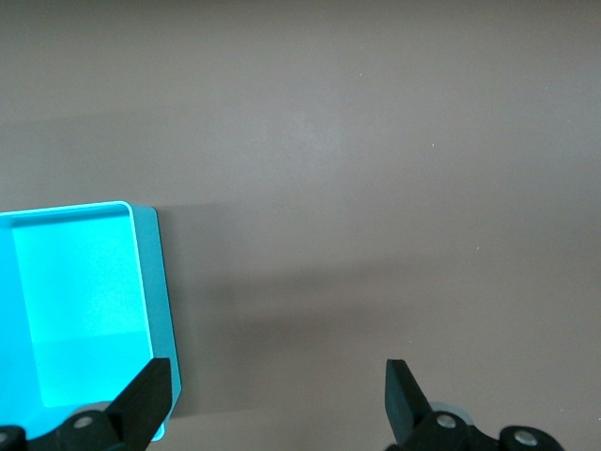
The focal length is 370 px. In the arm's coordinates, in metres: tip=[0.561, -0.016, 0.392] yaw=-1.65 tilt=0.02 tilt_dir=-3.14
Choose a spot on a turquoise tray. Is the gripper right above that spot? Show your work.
Turquoise tray: at (155, 283)
Where the gripper would land: (296, 241)
Gap right in the image ~ -0.196 m
Gap up in the image ~ -0.046 m
Image right, in the arm's axes = (cos(yaw), sin(yaw)) = (cos(-1.65), sin(-1.65)) = (-0.079, -0.997)
Image up, in the arm's axes = (-sin(yaw), cos(yaw)) = (0.997, -0.079)
Move = gap right * image right + gap up * image up = -0.196 * (-0.079, -0.997) + (-0.046) * (0.997, -0.079) = (-0.030, 0.199) m
New position = tip + move = (0.561, -0.016) + (-0.030, 0.199) = (0.531, 0.183) m
Length of the move = sqrt((-0.030)**2 + 0.199**2) = 0.201 m
Lined up (within 0.02 m)? 0.201 >= 0.02, so no
